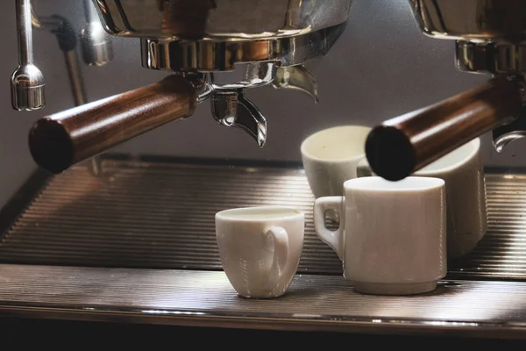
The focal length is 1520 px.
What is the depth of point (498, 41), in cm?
85.5
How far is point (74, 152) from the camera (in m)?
0.778
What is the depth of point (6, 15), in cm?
110.0
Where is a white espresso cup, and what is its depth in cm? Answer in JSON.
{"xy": [387, 234], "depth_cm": 99.4}
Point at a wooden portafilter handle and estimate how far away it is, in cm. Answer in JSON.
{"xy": [108, 123], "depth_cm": 79.5}
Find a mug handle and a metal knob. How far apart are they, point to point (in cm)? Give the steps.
Mug handle: at (321, 223), depth ≈ 103.8 cm
Metal knob: at (27, 88), depth ≈ 99.1 cm
Offset in the image plane ≈ 21.3 cm
Depth offset = 103.8 - 99.1 = 4.7 cm
Total distance = sqrt(offset in the image plane^2 + depth offset^2) = sqrt(21.3^2 + 4.7^2) = 21.8 cm
